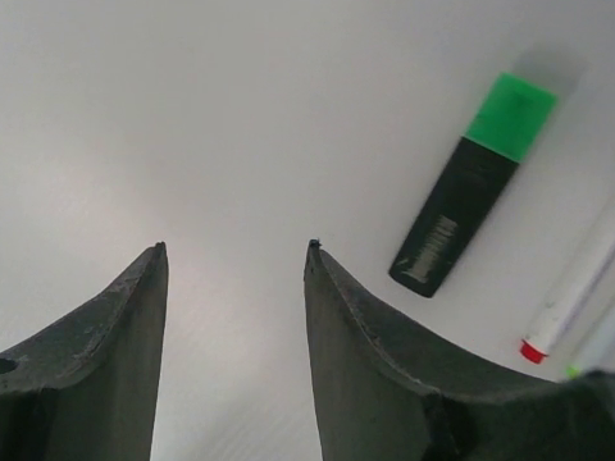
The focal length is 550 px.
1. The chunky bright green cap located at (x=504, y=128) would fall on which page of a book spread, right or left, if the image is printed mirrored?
left
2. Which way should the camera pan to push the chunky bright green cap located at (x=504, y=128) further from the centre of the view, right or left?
left
